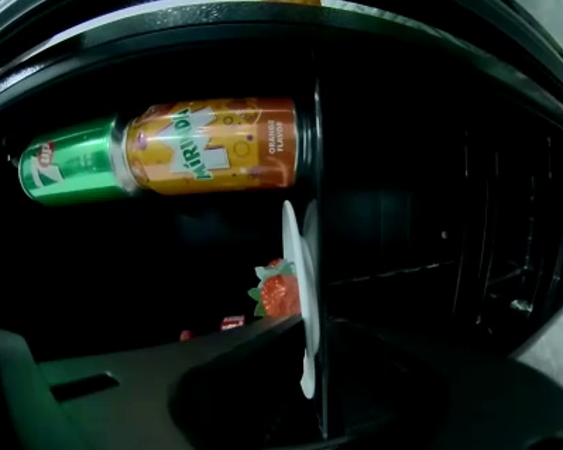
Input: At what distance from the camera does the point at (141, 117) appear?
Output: 12.0 cm from the camera.
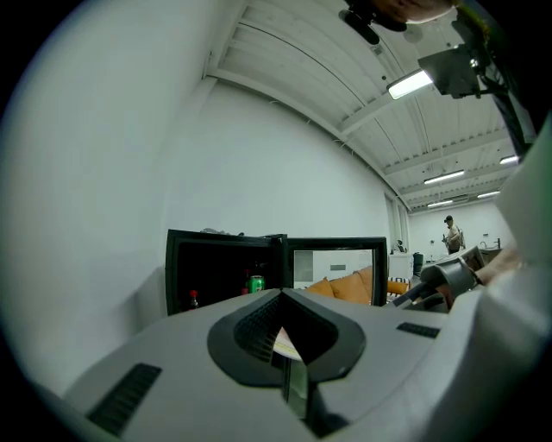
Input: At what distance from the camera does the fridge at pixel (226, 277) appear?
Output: 59.4 cm from the camera.
